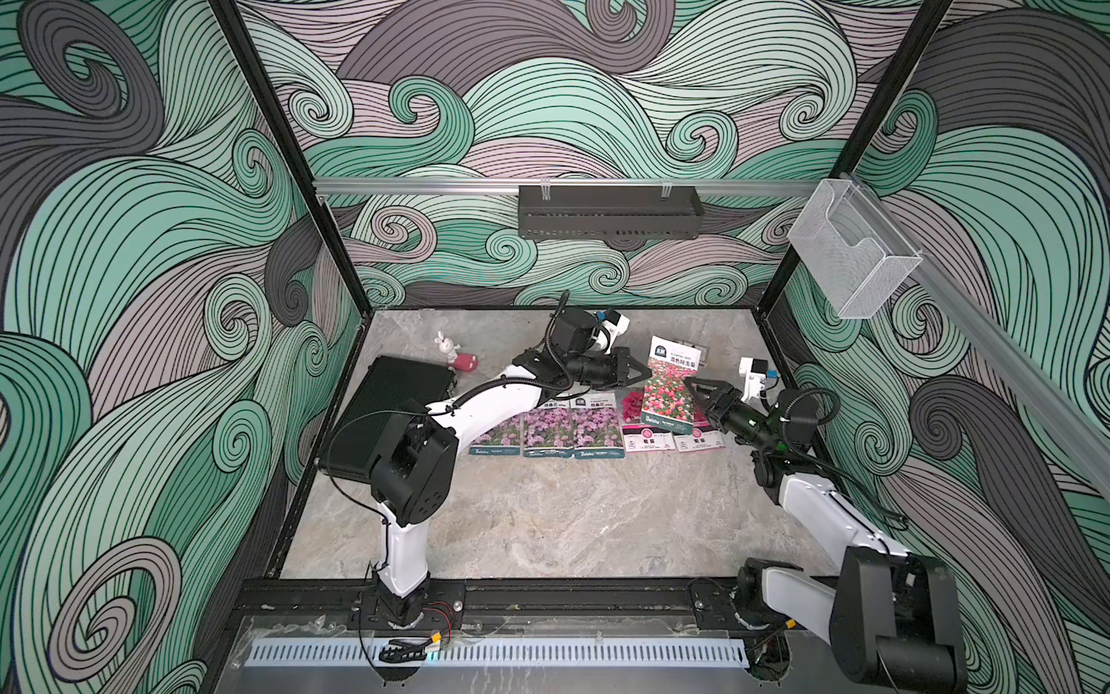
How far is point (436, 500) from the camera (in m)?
0.519
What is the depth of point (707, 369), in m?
1.089
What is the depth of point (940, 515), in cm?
72.6
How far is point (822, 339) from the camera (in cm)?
102.4
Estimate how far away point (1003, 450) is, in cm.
62.7
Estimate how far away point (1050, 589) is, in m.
0.568
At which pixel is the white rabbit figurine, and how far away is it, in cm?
(447, 344), 104.7 cm
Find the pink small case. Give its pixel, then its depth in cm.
(463, 361), 110.2 cm
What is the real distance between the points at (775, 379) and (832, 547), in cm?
31.6
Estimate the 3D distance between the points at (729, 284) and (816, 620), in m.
0.898
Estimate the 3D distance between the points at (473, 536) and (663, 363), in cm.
50.6
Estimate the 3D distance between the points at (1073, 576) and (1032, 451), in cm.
15.7
